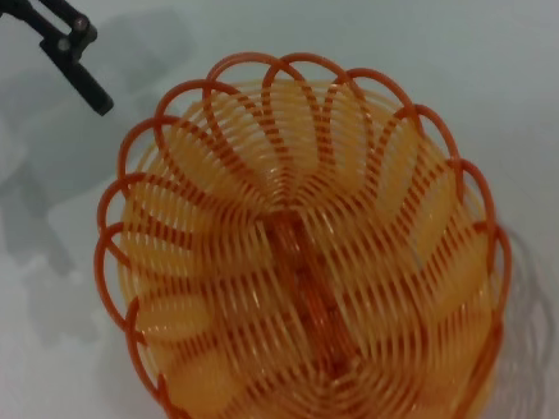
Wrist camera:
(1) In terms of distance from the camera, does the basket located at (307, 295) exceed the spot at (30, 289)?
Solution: No
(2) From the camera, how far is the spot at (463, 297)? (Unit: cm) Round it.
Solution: Roughly 27 cm.
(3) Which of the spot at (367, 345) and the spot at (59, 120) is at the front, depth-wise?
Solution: The nearer one is the spot at (367, 345).
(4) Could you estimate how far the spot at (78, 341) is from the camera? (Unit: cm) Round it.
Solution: That's 34 cm.
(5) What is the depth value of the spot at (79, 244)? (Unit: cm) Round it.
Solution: Around 37 cm.
